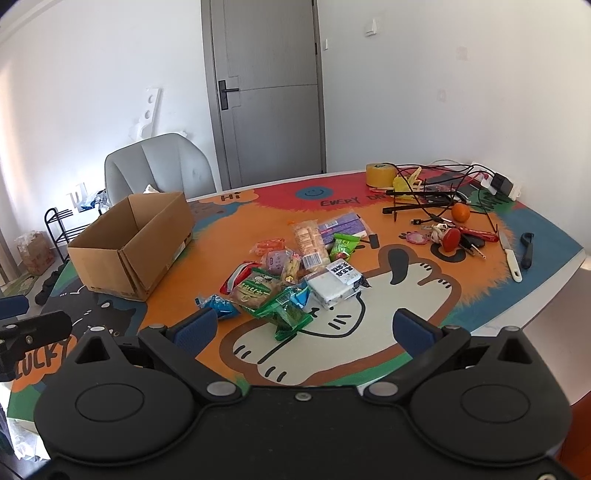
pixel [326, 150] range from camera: 220.7 cm
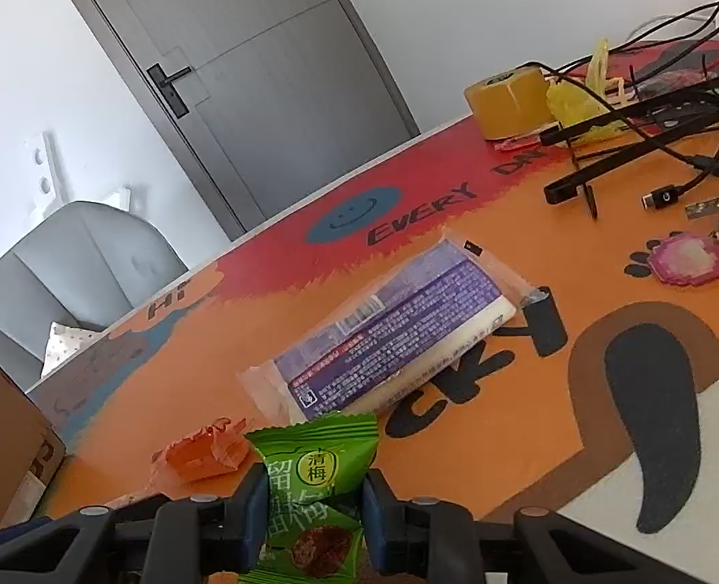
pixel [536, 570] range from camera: 6.9 cm
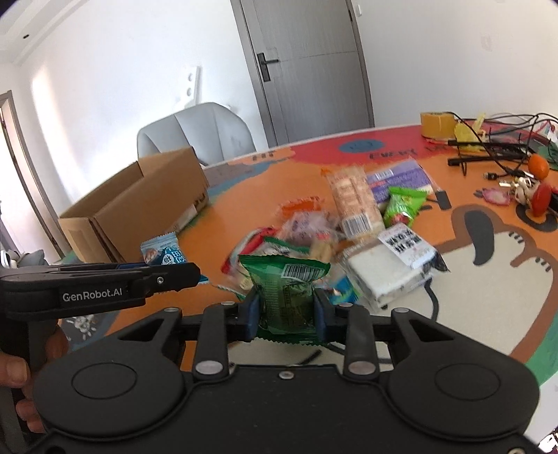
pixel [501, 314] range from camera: 14.3 cm
